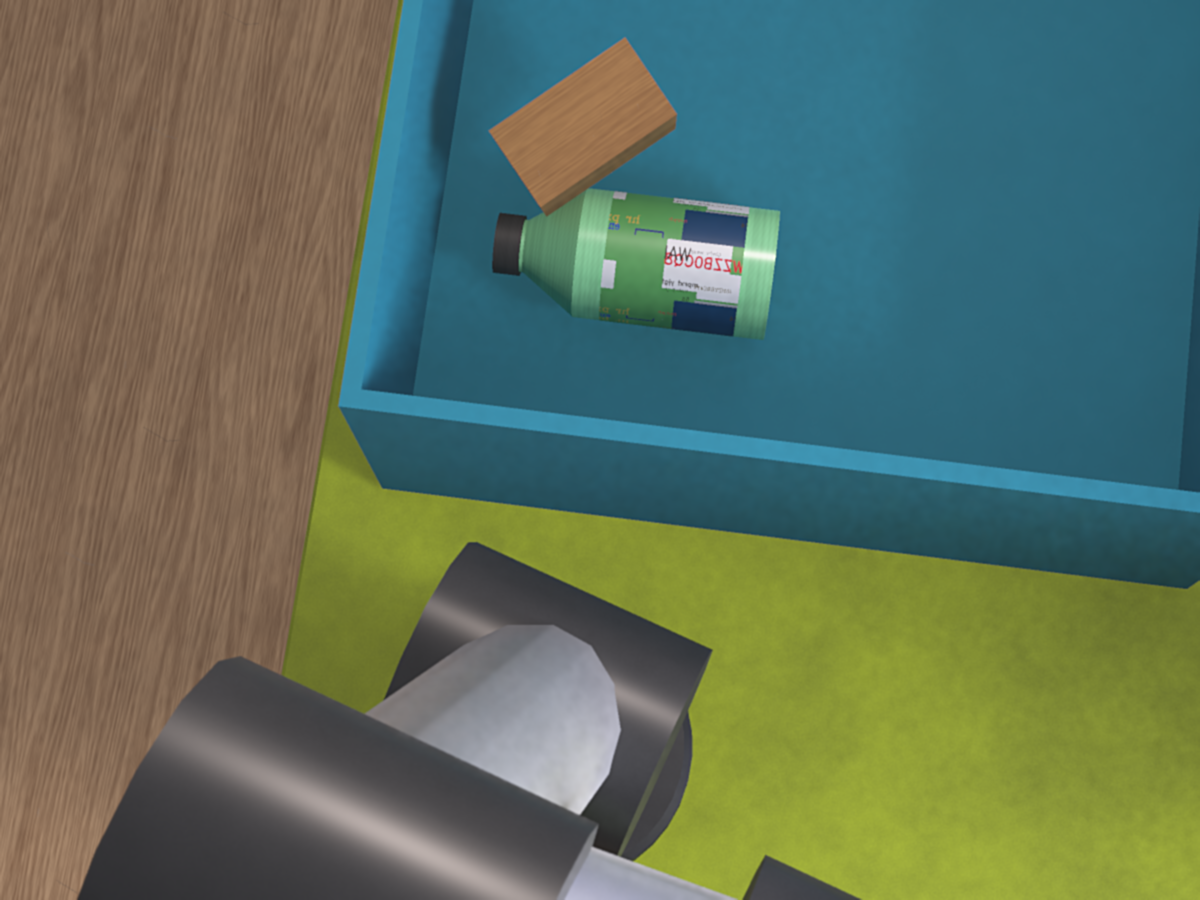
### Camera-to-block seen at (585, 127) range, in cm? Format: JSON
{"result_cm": 104.4}

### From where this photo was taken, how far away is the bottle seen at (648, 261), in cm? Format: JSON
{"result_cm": 108.6}

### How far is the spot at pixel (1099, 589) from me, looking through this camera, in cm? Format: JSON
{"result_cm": 111.3}

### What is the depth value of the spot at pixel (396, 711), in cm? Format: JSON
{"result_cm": 67.8}

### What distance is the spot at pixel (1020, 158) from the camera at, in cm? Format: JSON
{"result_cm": 116.1}

